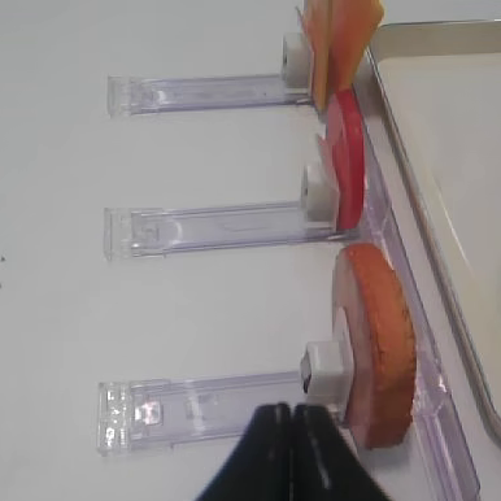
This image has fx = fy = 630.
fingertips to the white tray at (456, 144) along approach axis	33.6 cm
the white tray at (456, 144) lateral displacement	11.7 cm right
